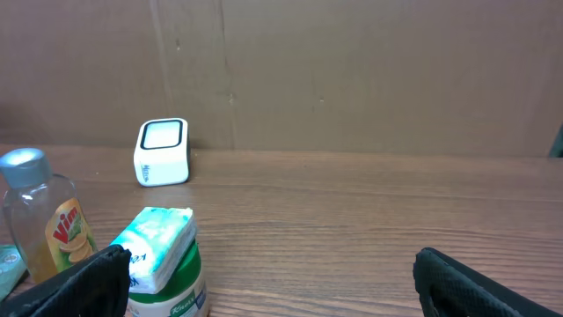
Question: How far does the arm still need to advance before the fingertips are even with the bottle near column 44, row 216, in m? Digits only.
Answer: 0.133

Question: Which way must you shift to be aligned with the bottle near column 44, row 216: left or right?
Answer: left

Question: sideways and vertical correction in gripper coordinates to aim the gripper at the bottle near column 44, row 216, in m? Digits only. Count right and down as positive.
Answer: (-0.209, 0.081)

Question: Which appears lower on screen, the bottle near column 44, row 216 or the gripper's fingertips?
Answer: the gripper's fingertips

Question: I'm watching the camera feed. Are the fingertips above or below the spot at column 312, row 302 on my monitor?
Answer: above

